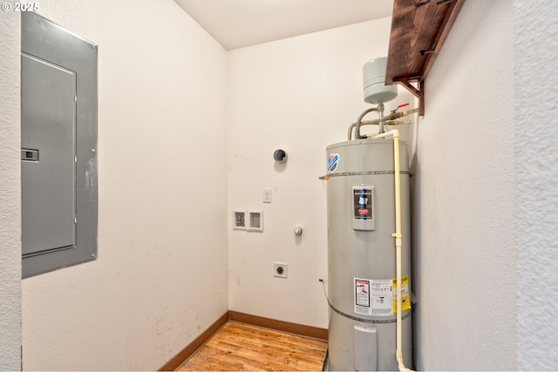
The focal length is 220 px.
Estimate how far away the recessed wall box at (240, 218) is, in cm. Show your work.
Opposite edges: (239, 210), (239, 229)
Actual span: about 18.0 cm
Apparent span = 229 - 210 = 19 px
Distance = focal length * actual span / apparent span = 220 * 18.0 / 19 = 208.4 cm
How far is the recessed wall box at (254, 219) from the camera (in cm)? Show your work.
Opposite edges: (255, 210), (255, 231)
Actual span: about 18.4 cm
Apparent span = 231 - 210 = 21 px
Distance = focal length * actual span / apparent span = 220 * 18.4 / 21 = 192.8 cm
